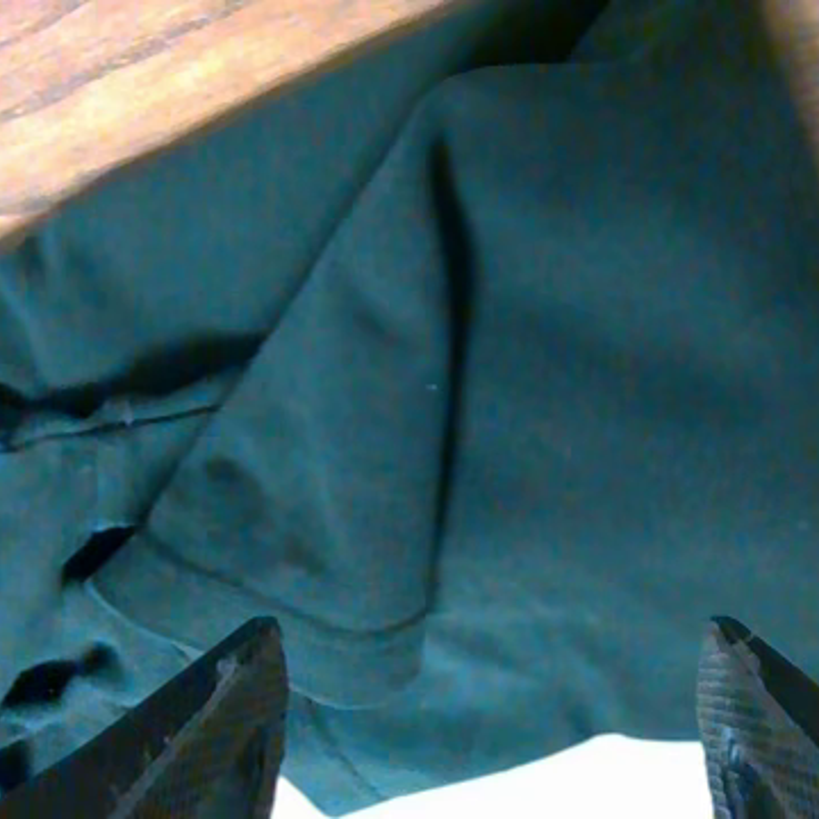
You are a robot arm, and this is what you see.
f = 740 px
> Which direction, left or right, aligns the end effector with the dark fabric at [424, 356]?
left
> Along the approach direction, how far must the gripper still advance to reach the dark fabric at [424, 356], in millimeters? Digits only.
105
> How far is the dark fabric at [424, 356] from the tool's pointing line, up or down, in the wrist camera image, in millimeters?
up by 4
